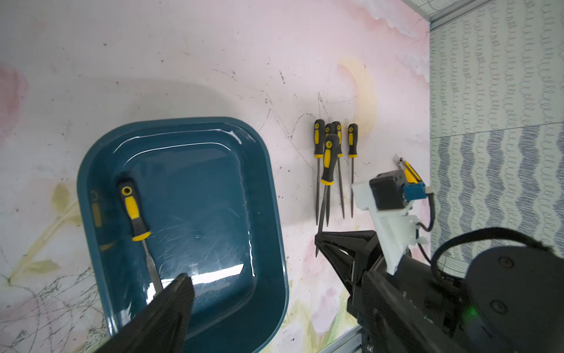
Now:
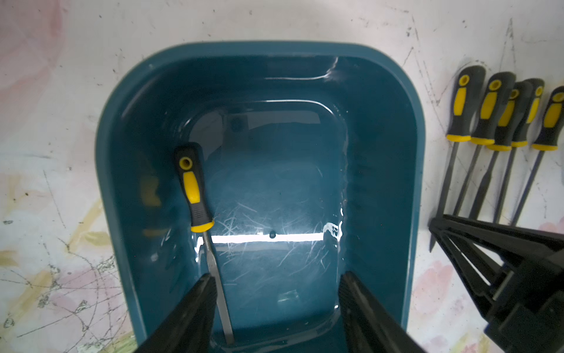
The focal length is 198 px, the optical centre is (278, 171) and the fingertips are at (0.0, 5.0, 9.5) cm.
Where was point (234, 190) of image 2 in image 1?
[165, 207]
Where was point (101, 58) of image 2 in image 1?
[52, 126]
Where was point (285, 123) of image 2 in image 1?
[197, 158]
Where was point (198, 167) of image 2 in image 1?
[136, 193]
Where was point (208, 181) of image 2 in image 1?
[144, 203]
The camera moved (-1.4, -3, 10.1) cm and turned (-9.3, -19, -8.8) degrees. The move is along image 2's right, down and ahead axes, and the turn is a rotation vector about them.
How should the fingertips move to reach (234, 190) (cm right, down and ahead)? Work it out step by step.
Same point in image 1: (165, 207)
Lens distortion: small
Without the rotation = (165, 207) rotated by (9.3, 19, 8.8) degrees = (240, 161)
Shift in y = 161 - 190 = -29 px
Pixels from centre = 161 - 171 = -10 px
Depth = (focal length * move down - pixels from centre * move ahead) / shift = (198 * (-3) - (-10) * 10.1) / (-29) = (-594 - (-101)) / (-29) = -493 / (-29) = 17.0 cm
Right of the camera: about -3.7 cm
Down from the camera: about 1.5 cm
Offset = (right, down, depth) - fingertips = (-3.7, 1.5, 17.0) - (0.0, 5.0, 9.5) = (-3.7, -3.5, 7.5) cm
Between the fingers? no
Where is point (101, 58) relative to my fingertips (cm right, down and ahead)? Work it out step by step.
Same point in image 1: (52, 126)
Lens distortion: small
Without the rotation = (52, 126) rotated by (9.3, 19, 8.8) degrees = (166, 83)
Shift in x = 166 - 101 = 65 px
Pixels from centre = 166 - 278 = -112 px
Depth = (focal length * move right - pixels from centre * move ahead) / shift = (198 * (-1.4) - (-112) * 10.1) / 65 = (-277.2 - (-1131.2)) / 65 = 854 / 65 = 13.1 cm
Right of the camera: about -11.7 cm
Down from the camera: about -7.0 cm
Offset = (right, down, depth) - fingertips = (-11.7, -7.0, 13.1) - (0.0, 5.0, 9.5) = (-11.7, -12.0, 3.6) cm
Between the fingers? no
